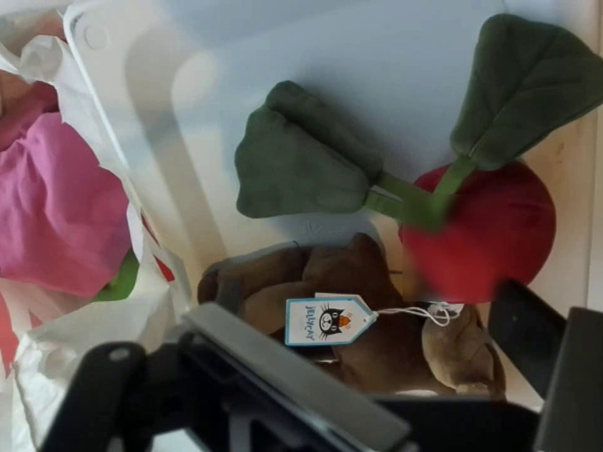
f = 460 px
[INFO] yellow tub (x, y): not in the image
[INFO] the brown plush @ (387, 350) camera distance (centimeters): 28
